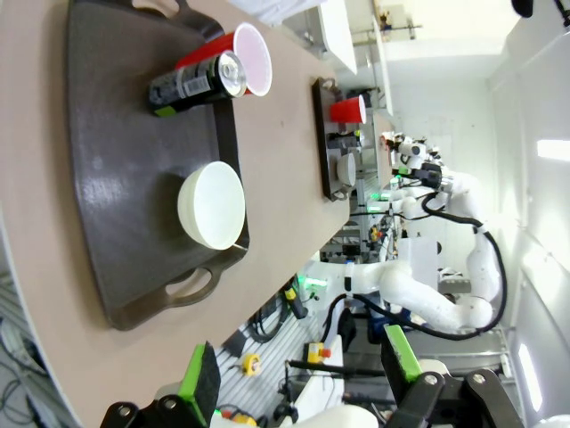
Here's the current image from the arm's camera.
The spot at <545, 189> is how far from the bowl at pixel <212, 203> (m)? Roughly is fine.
3.78 m
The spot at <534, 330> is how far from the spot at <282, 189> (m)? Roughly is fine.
3.95 m
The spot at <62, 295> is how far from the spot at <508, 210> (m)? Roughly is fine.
4.92 m
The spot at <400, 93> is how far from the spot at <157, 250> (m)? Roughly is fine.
5.04 m
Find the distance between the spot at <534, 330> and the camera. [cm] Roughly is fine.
282 cm
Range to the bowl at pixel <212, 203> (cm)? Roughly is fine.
39 cm
